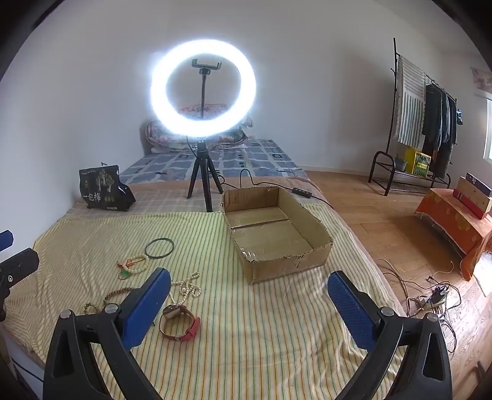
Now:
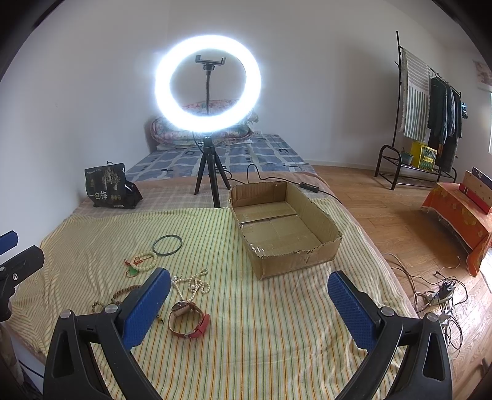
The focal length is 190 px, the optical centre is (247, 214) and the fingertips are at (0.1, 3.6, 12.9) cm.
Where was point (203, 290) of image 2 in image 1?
[194, 293]
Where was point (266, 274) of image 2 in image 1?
[256, 278]
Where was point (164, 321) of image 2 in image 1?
[155, 323]
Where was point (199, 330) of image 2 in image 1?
[190, 333]
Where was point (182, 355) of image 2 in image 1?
[173, 357]
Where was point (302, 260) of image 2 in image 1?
[292, 265]
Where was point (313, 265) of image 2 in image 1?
[304, 270]
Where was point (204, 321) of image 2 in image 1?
[194, 324]
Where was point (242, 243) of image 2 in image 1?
[233, 247]
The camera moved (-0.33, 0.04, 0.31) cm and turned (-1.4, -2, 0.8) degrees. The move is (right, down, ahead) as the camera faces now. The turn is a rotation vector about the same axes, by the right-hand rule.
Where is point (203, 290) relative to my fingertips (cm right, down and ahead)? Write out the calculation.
In image 1: (194, 293)
Lens distortion: small
Corrected for the turn = (194, 293) rotated by (1.4, 2, -0.8) degrees = (203, 288)
Disparity in y = 288 - 290 = -2 px, too small to triangulate
Depth ≈ 29.8 cm
Right of the camera ≈ -7.5 cm
Down from the camera ≈ 12.9 cm
Offset = (right, down, depth) - fingertips = (-7.5, 12.9, 29.8) - (0.1, 3.6, 12.9) = (-7.6, 9.3, 16.9) cm
Between the fingers? no
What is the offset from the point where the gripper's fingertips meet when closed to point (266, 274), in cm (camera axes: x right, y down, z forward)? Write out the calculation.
In image 1: (256, 278)
Lens distortion: small
Corrected for the turn = (256, 278) rotated by (1.4, 2, -0.8) degrees = (263, 273)
Disparity in x = 263 - 266 = -3 px, too small to triangulate
Depth ≈ 30.0 cm
Right of the camera ≈ 3.0 cm
Down from the camera ≈ 9.8 cm
Offset = (right, down, depth) - fingertips = (3.0, 9.8, 30.0) - (0.1, 3.6, 12.9) = (2.9, 6.2, 17.1) cm
Between the fingers? no
